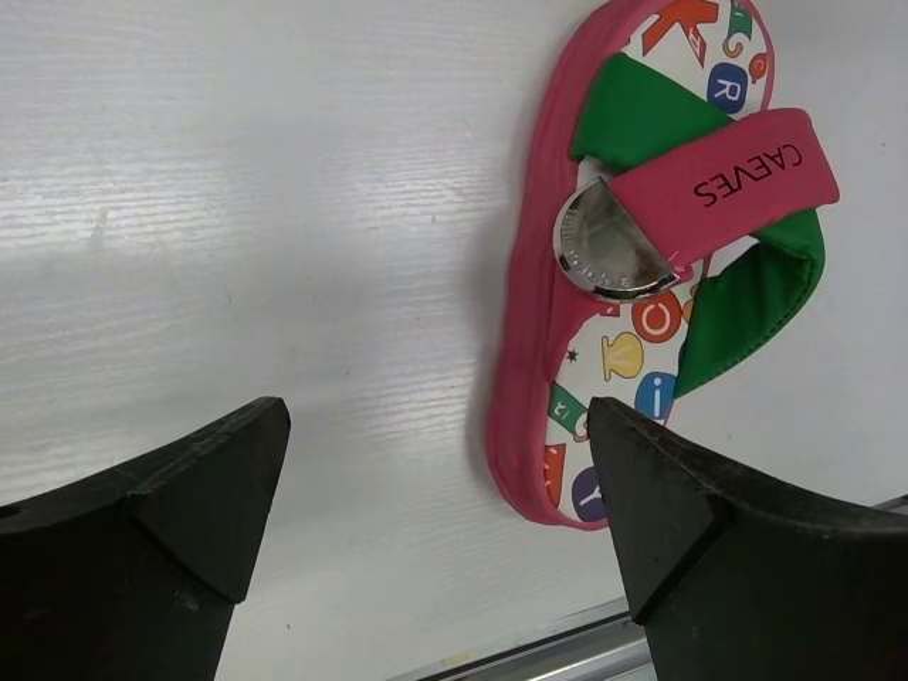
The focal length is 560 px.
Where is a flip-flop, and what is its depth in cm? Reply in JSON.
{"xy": [657, 102], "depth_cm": 21.7}
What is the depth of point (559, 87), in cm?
24.0
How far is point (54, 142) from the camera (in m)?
0.19
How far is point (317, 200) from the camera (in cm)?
22.4
